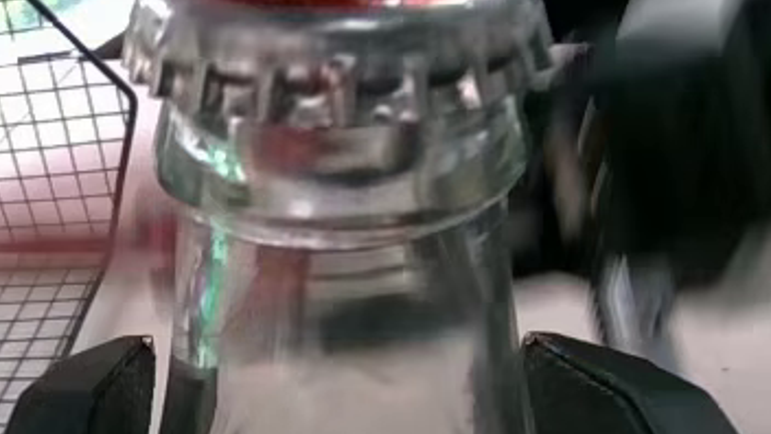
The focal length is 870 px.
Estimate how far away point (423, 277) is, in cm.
8.1
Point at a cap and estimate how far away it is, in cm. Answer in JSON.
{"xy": [342, 73], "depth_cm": 7.0}
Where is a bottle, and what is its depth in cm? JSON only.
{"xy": [386, 128], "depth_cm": 7.3}
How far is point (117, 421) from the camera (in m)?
0.087
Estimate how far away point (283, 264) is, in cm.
8.2
